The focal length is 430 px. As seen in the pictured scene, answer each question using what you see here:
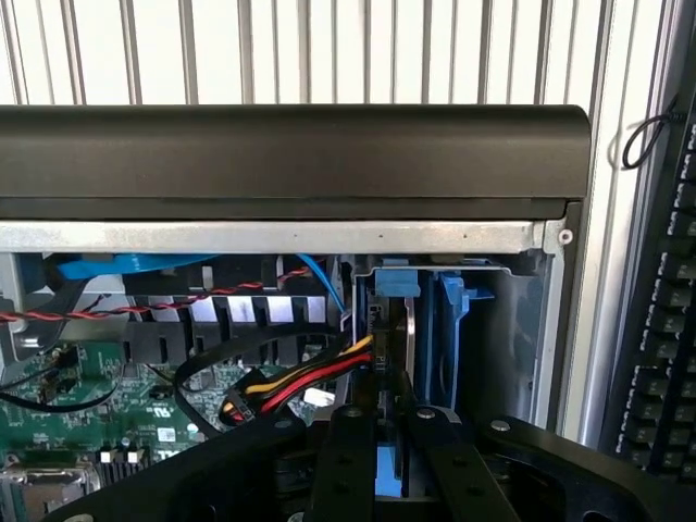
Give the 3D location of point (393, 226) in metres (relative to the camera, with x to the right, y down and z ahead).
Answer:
(0.015, -0.013, 0.143)

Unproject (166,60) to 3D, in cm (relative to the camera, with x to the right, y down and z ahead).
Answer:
(-12.7, -14.4, 29.7)

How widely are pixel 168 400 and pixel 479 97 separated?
321 mm

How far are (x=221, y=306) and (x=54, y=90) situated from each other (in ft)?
0.708

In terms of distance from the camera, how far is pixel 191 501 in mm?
81

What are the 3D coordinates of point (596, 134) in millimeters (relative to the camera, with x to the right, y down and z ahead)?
(178, -94, 304)

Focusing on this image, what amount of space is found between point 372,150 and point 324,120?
0.019m

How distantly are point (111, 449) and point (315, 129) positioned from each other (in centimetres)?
31.4

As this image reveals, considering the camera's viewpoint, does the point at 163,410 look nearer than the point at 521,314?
No

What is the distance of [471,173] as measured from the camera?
0.451ft

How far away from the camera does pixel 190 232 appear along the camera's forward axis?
144mm

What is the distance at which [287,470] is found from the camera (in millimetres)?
96

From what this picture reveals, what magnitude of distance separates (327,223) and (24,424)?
1.115ft

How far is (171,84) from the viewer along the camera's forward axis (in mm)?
301

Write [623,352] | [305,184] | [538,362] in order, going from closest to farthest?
[305,184] → [538,362] → [623,352]

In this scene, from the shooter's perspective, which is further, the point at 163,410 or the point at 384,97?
the point at 163,410

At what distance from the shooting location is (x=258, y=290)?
219mm

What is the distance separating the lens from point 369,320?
0.173 metres

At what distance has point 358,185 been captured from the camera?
13.8 centimetres

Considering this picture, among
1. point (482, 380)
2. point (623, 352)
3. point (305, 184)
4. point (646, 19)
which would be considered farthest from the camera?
point (623, 352)

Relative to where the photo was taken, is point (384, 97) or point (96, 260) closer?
point (96, 260)

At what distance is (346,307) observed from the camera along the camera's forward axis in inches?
8.37

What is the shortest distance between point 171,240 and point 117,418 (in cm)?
25.4
